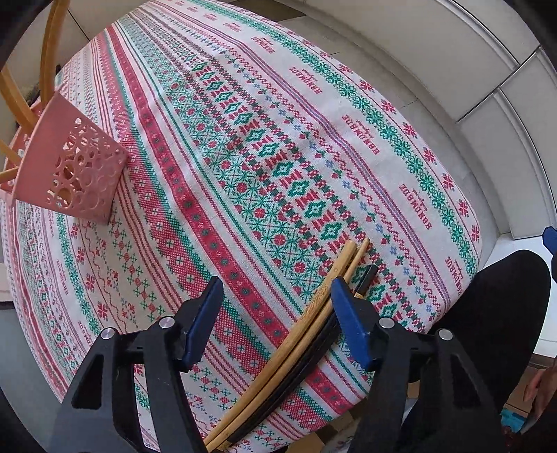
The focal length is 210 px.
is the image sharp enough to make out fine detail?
Yes, mostly sharp.

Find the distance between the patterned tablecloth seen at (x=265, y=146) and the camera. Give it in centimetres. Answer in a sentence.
The patterned tablecloth seen at (x=265, y=146) sits 14.6 centimeters from the camera.

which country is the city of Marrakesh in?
Marrakesh is in Morocco.

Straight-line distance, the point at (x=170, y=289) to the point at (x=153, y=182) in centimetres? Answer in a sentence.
The 3D distance between the point at (x=170, y=289) and the point at (x=153, y=182) comes to 8.2 centimeters.

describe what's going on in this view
Two black gripper fingers reach in from the bottom of the frame, around a few slim tan and black sticks lying on a printed cloth. A pink container with wooden-looking handles sticking out of it stands at the upper left. Tiled floor shows past the edge of the cloth.

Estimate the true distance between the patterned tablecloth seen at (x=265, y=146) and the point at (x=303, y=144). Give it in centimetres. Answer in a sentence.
A straight line from the patterned tablecloth seen at (x=265, y=146) to the point at (x=303, y=144) would be 2.8 centimeters long.

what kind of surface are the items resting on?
They're on a pale cloth printed with rows of red and green floral patterns.

